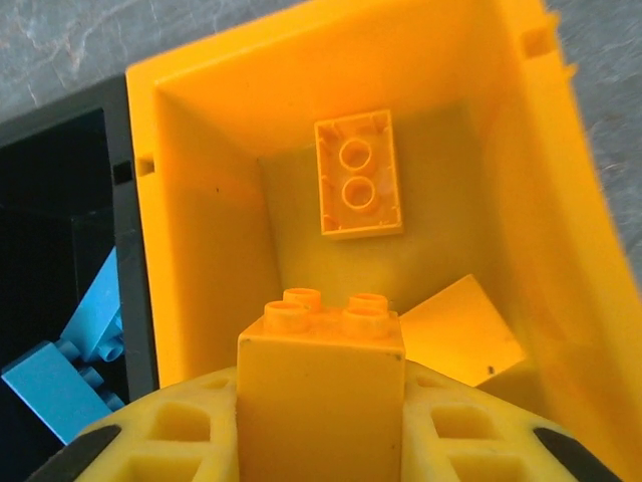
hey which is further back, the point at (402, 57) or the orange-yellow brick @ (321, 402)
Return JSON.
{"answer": "point at (402, 57)"}
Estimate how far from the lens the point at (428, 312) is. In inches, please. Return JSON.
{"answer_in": 5.4}
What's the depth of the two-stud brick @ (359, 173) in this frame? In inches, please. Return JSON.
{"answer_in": 6.2}
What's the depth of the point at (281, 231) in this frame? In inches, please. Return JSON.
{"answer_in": 7.2}
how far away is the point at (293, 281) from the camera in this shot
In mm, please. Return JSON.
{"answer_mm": 180}
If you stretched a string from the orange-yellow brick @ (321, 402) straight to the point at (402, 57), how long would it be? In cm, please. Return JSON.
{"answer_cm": 11.3}
